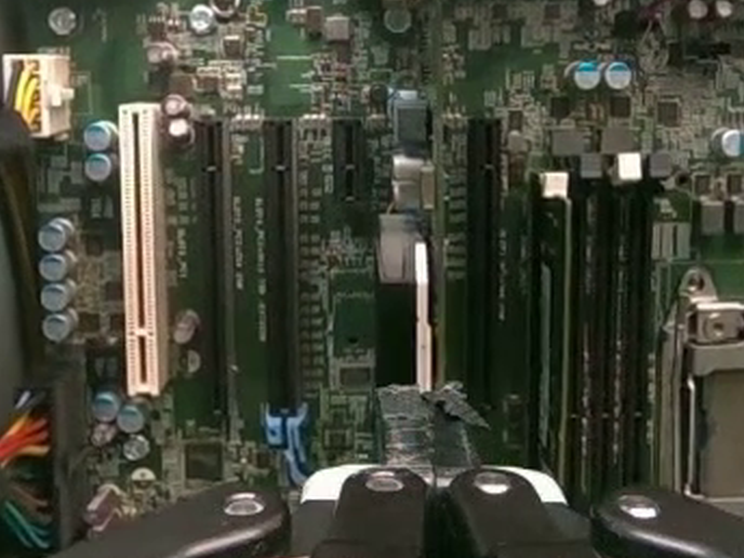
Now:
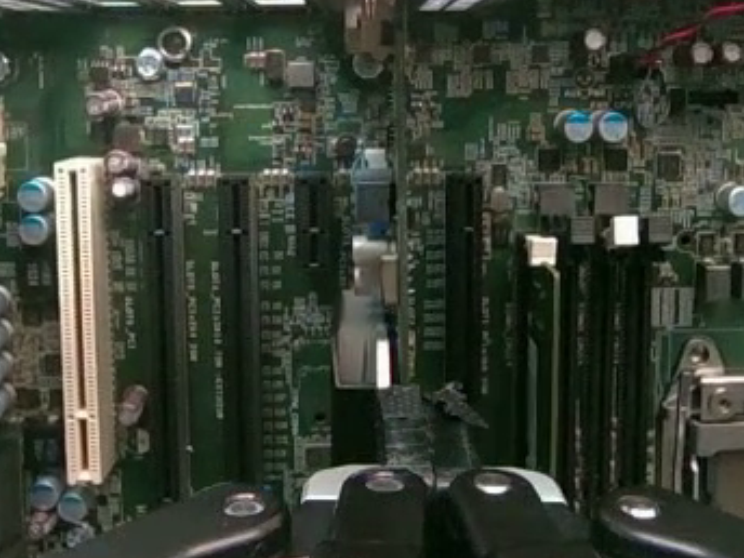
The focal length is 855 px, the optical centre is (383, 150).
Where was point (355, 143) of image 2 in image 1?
[386, 91]
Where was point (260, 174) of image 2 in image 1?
[301, 118]
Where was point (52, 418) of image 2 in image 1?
[112, 339]
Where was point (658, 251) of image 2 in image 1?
[658, 187]
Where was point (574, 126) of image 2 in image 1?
[582, 75]
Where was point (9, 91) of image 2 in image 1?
[74, 44]
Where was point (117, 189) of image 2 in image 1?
[174, 129]
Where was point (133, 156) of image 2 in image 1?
[187, 101]
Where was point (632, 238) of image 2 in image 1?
[635, 174]
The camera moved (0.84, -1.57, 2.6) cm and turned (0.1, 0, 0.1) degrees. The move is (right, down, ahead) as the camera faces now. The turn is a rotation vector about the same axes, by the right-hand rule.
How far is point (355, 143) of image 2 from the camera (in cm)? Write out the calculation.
In image 1: (386, 91)
Lens distortion: small
Corrected for the turn = (386, 91) rotated by (-0.1, 0, -0.1) degrees = (386, 92)
Disparity in y = 92 - 143 = -51 px
Pixels from centre = 92 - 150 = -58 px
Depth = (focal length × move down - pixels from centre × move ahead) / disparity = (855 × (-1.57) - (-58) × 2.6) / (-51) = (-1342.35 - (-150.8)) / (-51) = -1191.55 / (-51) = 23.4 cm
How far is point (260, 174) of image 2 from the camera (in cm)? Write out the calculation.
In image 1: (301, 118)
Lens distortion: small
Corrected for the turn = (301, 118) rotated by (-0.1, 0, -0.1) degrees = (301, 120)
Disparity in y = 120 - 174 = -54 px
Pixels from centre = 120 - 150 = -30 px
Depth = (focal length × move down - pixels from centre × move ahead) / disparity = (855 × (-1.57) - (-30) × 2.6) / (-54) = (-1342.35 - (-78)) / (-54) = -1264.35 / (-54) = 23.4 cm
